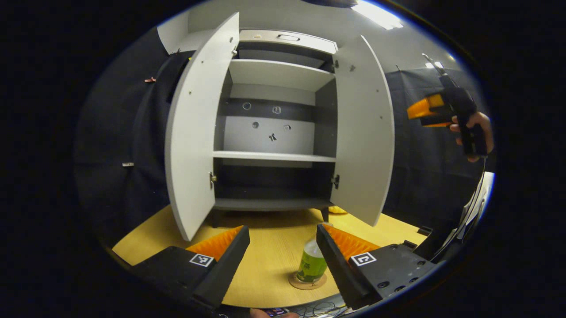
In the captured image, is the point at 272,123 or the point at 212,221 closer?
the point at 212,221

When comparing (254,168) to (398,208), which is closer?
(254,168)

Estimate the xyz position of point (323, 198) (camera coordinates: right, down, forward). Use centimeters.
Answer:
(18.7, 19.6, 61.1)

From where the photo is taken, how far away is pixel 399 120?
3.205ft

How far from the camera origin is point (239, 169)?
70.4 cm

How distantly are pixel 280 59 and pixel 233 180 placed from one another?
81.5 centimetres

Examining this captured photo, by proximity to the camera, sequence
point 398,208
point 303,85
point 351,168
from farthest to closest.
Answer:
point 398,208
point 303,85
point 351,168

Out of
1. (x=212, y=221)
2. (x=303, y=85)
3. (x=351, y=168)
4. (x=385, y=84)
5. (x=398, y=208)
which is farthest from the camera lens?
(x=398, y=208)

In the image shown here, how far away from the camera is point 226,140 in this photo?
2.293ft

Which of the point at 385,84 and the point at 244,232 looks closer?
the point at 244,232

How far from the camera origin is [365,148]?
0.380 metres

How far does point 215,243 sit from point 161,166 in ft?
3.320

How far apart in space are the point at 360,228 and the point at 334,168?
347mm

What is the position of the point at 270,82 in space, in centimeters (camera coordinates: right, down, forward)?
(-6.3, -48.6, 66.3)

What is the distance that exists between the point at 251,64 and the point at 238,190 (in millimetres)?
669

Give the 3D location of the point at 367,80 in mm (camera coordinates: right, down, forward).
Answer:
(280, -301, 329)

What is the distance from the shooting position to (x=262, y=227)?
1.723 feet

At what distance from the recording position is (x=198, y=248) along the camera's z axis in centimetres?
7.9

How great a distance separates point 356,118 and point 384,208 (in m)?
1.172

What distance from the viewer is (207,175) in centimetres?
38.8

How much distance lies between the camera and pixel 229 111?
68.3 cm

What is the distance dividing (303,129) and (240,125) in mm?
356

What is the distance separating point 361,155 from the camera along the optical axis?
40.1 centimetres
